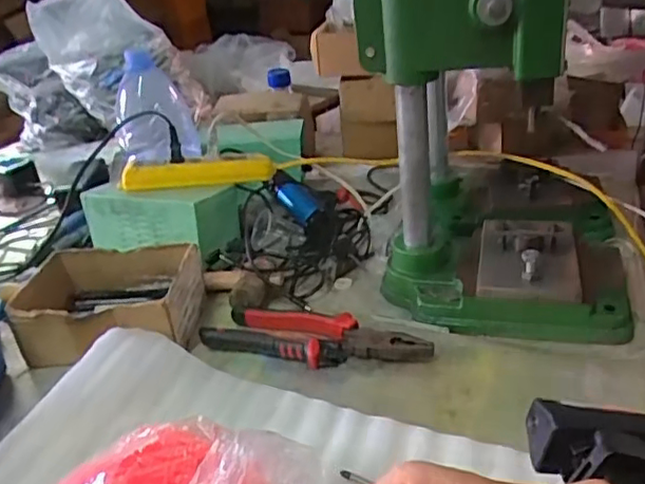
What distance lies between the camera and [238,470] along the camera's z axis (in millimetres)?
349

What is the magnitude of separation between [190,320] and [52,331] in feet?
0.42

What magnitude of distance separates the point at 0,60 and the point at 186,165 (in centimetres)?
67.0

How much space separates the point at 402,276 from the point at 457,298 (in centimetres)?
7.8

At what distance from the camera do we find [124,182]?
78.4 centimetres

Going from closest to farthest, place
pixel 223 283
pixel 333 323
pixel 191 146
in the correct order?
pixel 333 323
pixel 223 283
pixel 191 146

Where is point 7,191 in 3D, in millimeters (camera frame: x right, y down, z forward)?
(-544, -87, 1155)

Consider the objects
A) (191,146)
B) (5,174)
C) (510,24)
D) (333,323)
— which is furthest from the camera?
(5,174)

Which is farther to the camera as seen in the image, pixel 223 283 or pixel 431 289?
pixel 223 283

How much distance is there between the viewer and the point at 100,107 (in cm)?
121.6

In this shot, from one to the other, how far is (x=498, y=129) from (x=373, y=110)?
0.22m

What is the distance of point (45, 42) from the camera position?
1.15 m

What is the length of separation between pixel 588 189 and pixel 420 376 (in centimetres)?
39.0

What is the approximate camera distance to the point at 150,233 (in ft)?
2.55

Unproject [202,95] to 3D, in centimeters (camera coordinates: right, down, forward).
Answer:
(-24.1, -29.5, 130.4)

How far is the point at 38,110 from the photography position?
1257 mm

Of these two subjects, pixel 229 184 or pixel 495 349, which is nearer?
pixel 495 349

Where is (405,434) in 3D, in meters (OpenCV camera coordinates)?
(0.067, 0.153, 0.503)

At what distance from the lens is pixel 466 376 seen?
0.57m

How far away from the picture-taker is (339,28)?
3.875ft

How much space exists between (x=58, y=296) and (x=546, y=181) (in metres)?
0.60

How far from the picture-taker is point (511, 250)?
0.70 meters

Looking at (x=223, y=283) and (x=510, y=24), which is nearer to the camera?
(x=510, y=24)
